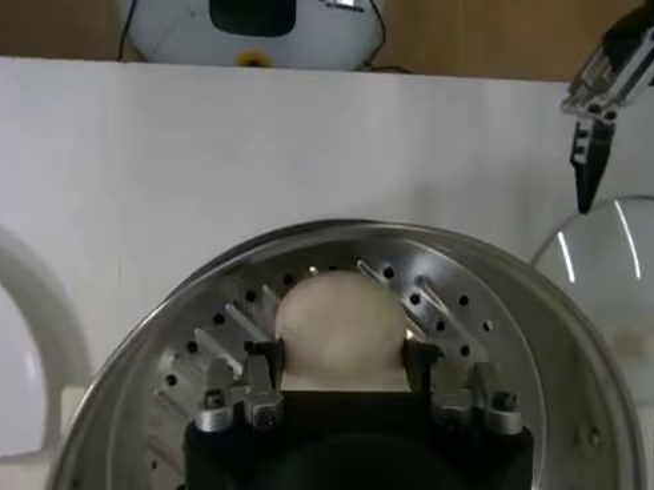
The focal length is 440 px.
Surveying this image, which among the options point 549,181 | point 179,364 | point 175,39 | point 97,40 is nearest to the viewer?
point 179,364

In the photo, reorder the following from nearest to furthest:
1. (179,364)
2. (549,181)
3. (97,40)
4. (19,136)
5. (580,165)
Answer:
1. (179,364)
2. (580,165)
3. (19,136)
4. (549,181)
5. (97,40)

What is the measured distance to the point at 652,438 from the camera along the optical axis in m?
0.255

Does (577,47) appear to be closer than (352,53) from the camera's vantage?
No

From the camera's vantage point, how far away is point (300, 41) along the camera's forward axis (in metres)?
0.908

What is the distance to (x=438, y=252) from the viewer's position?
270 millimetres

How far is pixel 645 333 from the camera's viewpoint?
419 mm

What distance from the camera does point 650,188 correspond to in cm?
47.2

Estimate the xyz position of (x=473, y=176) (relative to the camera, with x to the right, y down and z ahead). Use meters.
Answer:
(0.147, -0.069, 0.438)

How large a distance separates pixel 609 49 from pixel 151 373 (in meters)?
0.334

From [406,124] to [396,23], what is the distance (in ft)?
2.920

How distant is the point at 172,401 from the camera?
0.844 ft

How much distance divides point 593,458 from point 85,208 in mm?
420

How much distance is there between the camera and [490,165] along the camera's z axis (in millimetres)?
441

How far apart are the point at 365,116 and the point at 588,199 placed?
207 millimetres

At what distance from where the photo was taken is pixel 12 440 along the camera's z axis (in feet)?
1.190

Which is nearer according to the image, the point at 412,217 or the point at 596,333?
the point at 596,333

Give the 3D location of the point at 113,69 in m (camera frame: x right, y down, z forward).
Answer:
(-0.185, -0.152, 0.375)

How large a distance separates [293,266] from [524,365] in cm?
16.9

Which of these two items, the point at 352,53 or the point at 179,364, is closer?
the point at 179,364

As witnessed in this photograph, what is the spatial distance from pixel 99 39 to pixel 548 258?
105.4 cm

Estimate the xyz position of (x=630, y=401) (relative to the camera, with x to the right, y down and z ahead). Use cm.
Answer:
(15.6, 8.0, 22.3)

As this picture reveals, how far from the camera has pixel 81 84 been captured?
1.217ft
